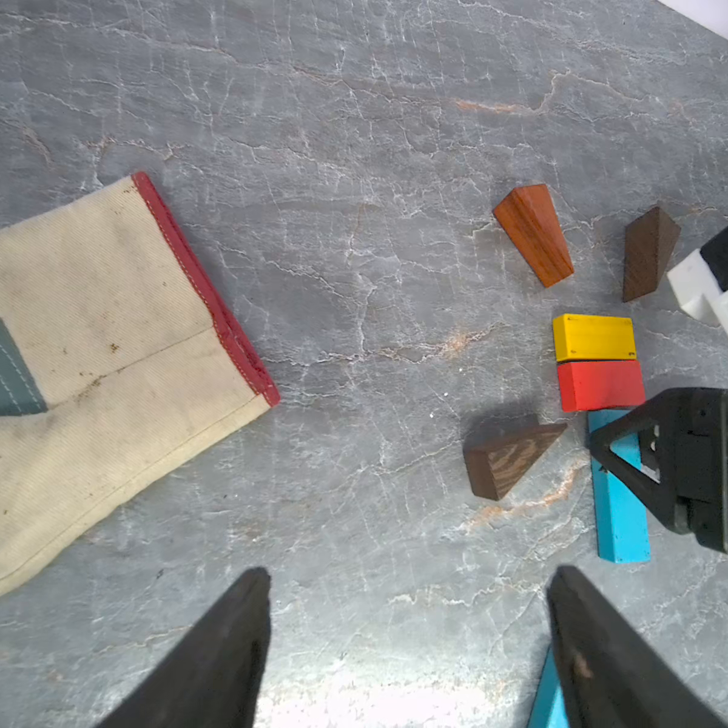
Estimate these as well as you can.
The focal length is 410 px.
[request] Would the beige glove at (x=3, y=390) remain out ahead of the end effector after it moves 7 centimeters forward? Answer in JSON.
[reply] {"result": true}
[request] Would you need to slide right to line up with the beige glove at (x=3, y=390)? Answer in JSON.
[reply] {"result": false}
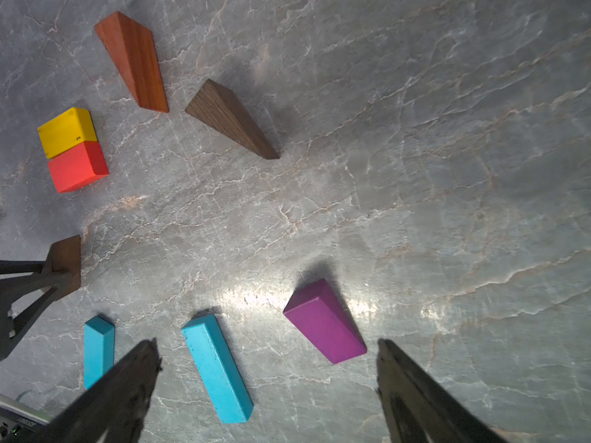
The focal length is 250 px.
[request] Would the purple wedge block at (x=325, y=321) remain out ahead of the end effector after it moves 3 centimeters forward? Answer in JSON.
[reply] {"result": true}
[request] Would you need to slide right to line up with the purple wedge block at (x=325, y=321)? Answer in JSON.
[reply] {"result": true}
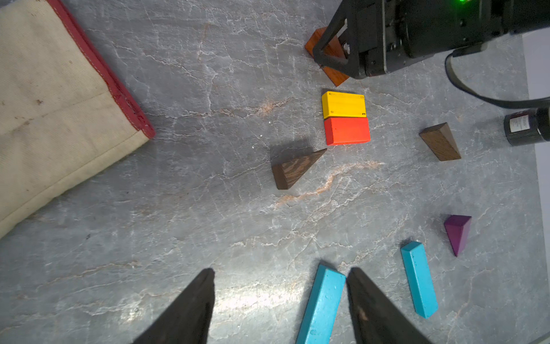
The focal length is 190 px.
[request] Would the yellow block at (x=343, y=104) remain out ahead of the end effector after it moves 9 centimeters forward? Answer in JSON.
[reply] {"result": true}
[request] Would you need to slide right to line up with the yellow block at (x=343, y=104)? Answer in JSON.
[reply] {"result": true}
